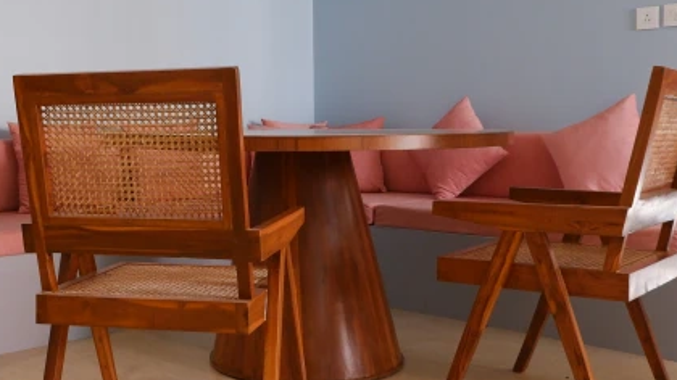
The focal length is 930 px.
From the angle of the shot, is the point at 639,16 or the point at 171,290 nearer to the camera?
the point at 171,290

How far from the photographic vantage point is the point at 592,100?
4.40 m

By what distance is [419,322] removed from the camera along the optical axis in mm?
3837

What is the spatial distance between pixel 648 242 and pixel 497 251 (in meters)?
1.06

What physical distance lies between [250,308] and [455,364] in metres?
0.84

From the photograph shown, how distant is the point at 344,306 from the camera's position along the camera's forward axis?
289cm

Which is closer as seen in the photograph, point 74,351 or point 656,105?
point 656,105

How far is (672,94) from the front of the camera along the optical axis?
7.71 ft

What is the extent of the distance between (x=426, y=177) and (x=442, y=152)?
215 millimetres

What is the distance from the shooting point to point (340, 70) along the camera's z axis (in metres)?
5.42

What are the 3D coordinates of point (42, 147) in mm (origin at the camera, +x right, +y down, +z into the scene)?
(-650, -94, 1992)

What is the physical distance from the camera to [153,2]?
4.65 meters

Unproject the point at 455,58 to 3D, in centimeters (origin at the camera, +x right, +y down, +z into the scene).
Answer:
(59, -67, 487)

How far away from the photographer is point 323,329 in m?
2.88

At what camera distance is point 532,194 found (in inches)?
121

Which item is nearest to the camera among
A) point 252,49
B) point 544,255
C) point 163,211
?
point 163,211

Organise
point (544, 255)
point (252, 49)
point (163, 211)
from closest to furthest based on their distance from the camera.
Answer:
1. point (163, 211)
2. point (544, 255)
3. point (252, 49)

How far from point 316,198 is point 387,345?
0.53 meters

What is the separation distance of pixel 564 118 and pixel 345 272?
6.55 feet

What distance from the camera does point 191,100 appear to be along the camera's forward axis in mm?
1896

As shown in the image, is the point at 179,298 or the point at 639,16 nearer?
the point at 179,298

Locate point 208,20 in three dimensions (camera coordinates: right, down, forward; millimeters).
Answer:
(-696, -911, 4940)

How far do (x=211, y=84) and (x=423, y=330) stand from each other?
6.73 feet
